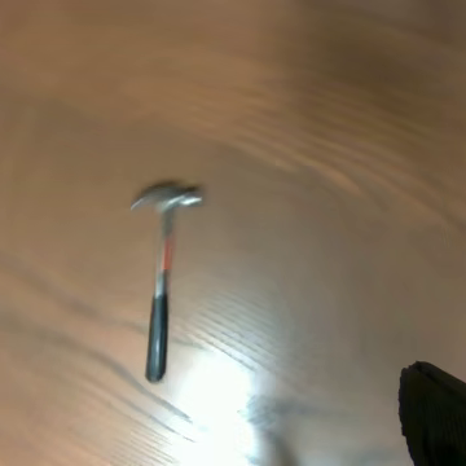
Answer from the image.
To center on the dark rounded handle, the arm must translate left.
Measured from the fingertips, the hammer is 317 mm away.
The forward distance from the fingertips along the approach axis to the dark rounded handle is 241 mm.
